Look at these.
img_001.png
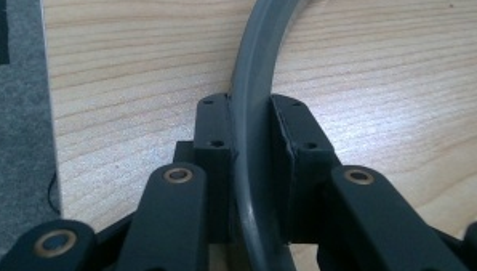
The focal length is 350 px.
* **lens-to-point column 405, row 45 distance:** 15.7 cm
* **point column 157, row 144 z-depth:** 11.8 cm
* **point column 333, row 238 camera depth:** 7.8 cm
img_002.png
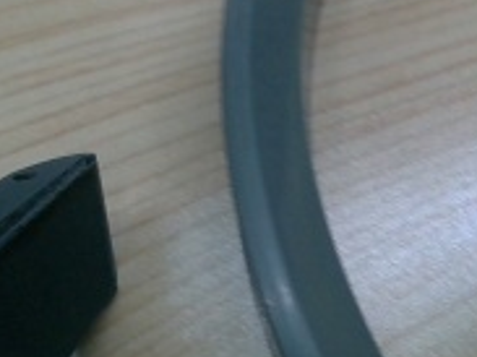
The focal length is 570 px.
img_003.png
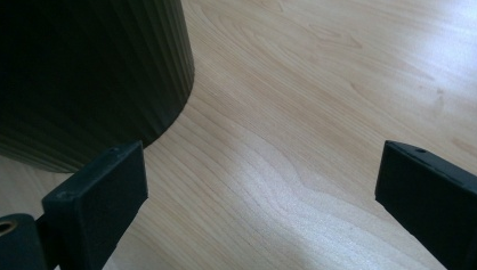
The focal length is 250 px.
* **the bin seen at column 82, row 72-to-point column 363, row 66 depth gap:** 11.1 cm
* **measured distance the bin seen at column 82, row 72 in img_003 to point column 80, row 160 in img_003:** 8.6 cm
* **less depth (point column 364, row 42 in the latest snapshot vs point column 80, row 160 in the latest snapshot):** Point column 80, row 160 in the latest snapshot
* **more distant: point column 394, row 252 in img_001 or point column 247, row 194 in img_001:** Point column 247, row 194 in img_001
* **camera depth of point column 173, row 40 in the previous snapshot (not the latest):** 12.0 cm
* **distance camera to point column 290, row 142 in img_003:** 20.9 cm
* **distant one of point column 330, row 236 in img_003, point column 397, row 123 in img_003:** Point column 397, row 123 in img_003
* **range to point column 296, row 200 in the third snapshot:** 18.6 cm
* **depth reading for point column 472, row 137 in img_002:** 10.0 cm
